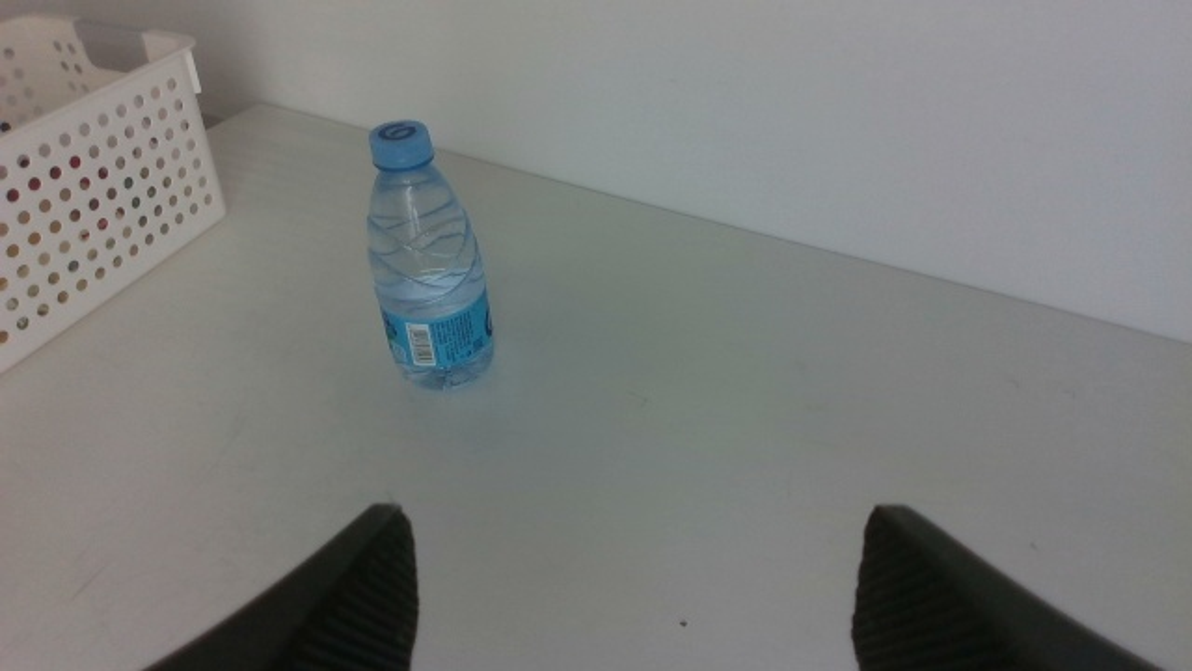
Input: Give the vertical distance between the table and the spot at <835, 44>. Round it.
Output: 6 inches
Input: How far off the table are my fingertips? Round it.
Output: 10 inches
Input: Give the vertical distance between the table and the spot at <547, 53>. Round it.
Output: 5 inches
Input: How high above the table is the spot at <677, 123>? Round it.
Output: 3 inches
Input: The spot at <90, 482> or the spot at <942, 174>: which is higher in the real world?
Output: The spot at <942, 174>
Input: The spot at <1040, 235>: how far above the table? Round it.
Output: 2 inches
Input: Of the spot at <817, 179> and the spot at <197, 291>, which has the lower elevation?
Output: The spot at <197, 291>
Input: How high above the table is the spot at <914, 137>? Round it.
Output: 4 inches
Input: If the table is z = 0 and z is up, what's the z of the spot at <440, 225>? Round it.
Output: 5 inches
